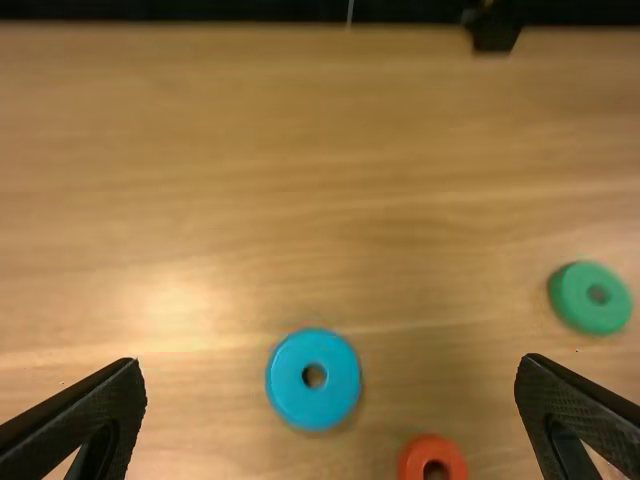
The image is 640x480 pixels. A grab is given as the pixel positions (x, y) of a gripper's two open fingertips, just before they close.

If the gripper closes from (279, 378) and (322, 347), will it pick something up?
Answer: No

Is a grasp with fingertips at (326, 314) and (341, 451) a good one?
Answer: Yes

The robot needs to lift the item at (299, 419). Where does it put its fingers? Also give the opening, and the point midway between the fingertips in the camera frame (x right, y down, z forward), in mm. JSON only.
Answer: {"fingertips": [[255, 355], [371, 403]], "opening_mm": 83, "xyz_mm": [-7, 94, 258]}

